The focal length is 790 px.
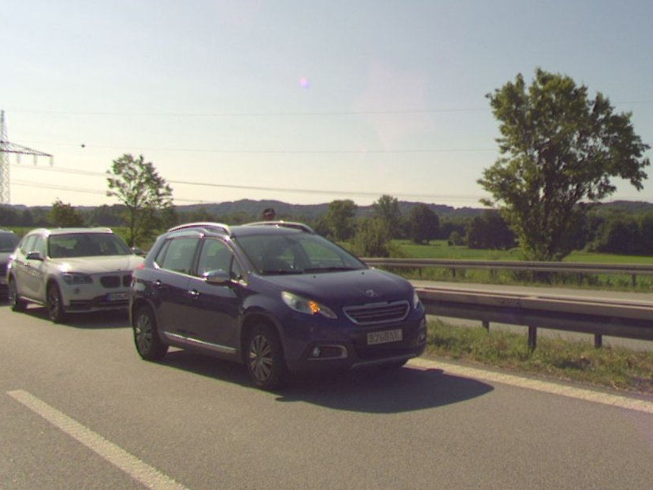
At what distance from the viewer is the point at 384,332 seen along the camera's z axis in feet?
23.9

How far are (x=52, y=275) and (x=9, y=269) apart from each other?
282 centimetres

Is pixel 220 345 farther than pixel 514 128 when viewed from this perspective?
No

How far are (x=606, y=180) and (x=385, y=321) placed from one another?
27.6m

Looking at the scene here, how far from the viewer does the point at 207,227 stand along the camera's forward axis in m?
9.10

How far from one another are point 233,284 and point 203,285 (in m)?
0.64

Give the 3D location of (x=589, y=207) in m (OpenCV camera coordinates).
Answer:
(10.49, -1.45, 30.57)

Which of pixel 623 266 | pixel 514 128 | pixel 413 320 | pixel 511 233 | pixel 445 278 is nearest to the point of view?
pixel 413 320

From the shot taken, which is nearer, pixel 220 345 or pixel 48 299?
pixel 220 345

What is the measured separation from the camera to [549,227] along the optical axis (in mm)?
31249

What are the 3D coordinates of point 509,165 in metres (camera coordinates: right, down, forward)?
(7.39, -3.10, 31.28)

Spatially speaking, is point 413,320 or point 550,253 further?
point 550,253

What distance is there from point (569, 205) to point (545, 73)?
5458 millimetres

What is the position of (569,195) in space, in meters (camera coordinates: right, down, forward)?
(9.68, -1.93, 30.67)

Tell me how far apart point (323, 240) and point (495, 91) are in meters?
25.6

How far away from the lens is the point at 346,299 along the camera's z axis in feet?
23.7

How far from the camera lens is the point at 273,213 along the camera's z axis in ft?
38.6

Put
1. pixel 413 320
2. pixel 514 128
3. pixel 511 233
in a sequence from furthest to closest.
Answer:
pixel 511 233 > pixel 514 128 > pixel 413 320

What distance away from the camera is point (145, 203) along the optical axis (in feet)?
239

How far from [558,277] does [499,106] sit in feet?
26.9

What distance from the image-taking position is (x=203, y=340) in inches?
328

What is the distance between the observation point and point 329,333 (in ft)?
23.1

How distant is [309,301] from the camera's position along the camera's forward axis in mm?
7176
